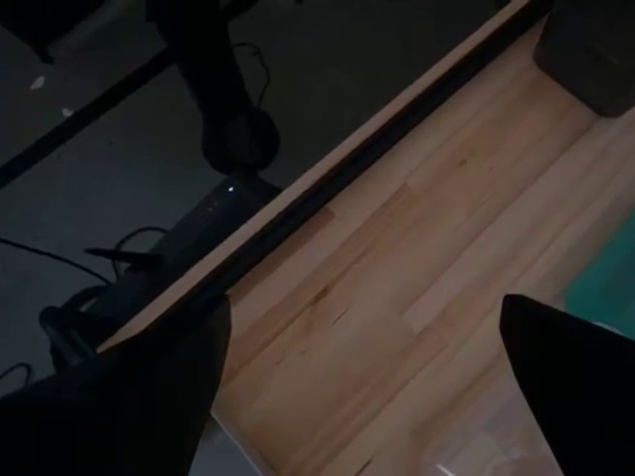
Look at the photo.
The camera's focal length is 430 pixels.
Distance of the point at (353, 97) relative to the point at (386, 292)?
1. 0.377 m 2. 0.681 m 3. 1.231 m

3

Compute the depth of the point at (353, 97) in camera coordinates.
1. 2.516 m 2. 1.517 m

2

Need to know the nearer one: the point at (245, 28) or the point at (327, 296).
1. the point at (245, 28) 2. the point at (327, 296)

2

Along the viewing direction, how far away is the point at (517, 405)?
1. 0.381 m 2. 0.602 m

1

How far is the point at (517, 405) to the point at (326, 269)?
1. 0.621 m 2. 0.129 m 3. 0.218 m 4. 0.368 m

3

